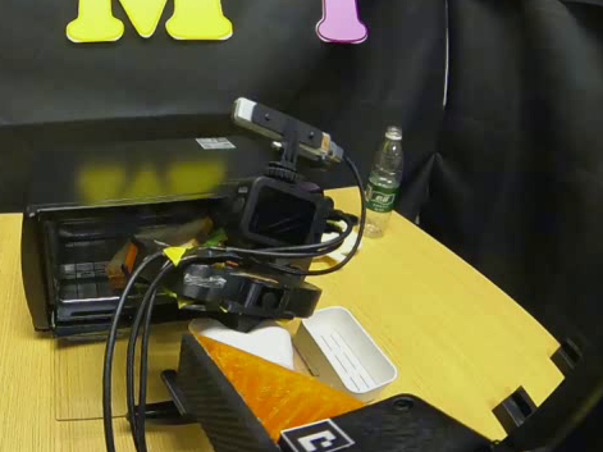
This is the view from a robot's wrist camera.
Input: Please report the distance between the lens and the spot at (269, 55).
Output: I'd say 0.804 m.
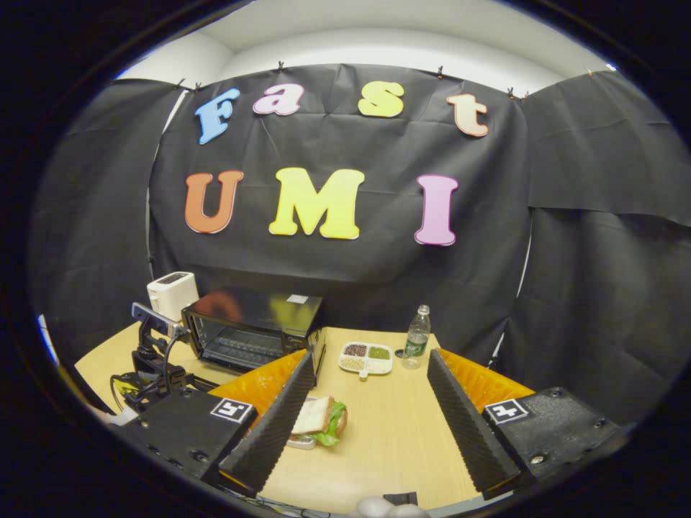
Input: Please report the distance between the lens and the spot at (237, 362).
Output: I'd say 0.506 m.
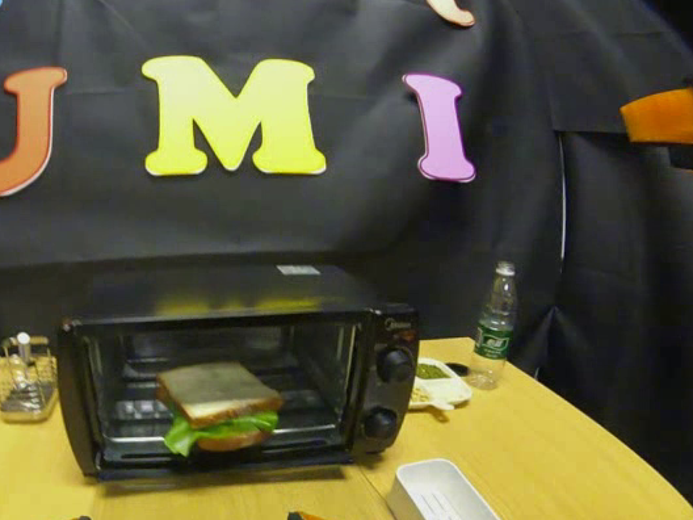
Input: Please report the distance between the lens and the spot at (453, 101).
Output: I'd say 0.899 m.
